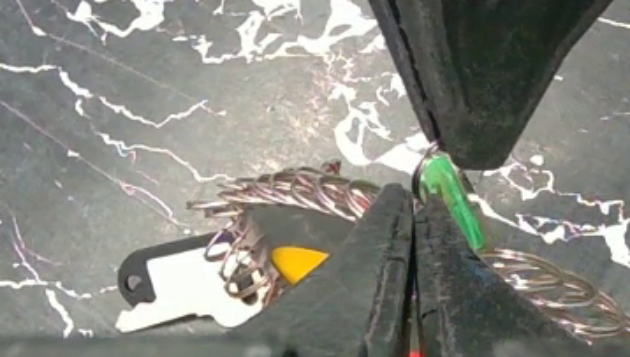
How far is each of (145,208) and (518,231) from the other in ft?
0.44

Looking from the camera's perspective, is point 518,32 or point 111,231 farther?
point 111,231

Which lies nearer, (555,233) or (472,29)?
(472,29)

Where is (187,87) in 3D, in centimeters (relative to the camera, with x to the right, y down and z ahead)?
(-4.9, -3.6, 30.7)

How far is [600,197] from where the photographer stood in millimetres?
254

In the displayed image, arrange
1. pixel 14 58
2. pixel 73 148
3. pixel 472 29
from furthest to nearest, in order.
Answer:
pixel 14 58 > pixel 73 148 > pixel 472 29

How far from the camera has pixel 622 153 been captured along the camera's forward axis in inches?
10.17

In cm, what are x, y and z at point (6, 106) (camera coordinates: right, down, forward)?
(-12.1, -3.0, 32.1)

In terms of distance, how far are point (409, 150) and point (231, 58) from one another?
0.272 ft

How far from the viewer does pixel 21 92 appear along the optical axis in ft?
1.05

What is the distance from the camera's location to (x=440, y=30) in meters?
0.12

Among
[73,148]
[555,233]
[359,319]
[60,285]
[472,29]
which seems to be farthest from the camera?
[73,148]

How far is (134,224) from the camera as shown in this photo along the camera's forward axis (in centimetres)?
28.8

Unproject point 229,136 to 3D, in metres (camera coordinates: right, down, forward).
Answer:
(-0.031, -0.016, 0.294)

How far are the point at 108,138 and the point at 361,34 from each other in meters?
0.10

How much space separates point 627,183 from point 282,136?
0.13 meters

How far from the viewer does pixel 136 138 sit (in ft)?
0.99

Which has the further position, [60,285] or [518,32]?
[60,285]

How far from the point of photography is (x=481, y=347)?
0.07 metres

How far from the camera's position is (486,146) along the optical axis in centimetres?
13.8

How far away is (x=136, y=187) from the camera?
11.57 inches

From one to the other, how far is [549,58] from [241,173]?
171 millimetres

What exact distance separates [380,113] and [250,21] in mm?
70
